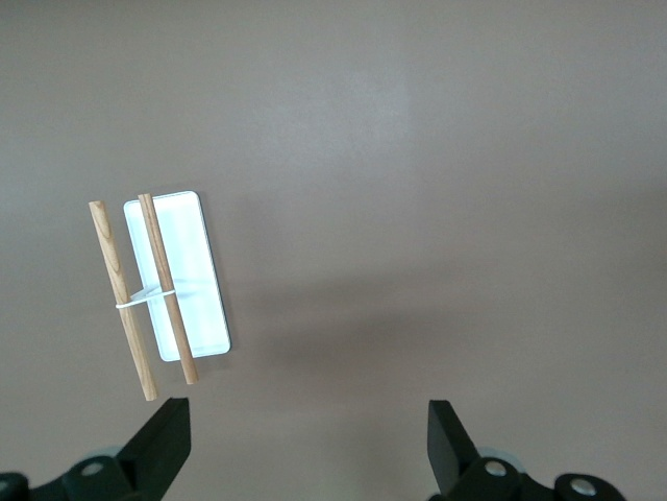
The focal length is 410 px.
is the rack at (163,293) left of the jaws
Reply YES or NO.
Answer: YES
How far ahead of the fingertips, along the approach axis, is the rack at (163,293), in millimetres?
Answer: 320 millimetres
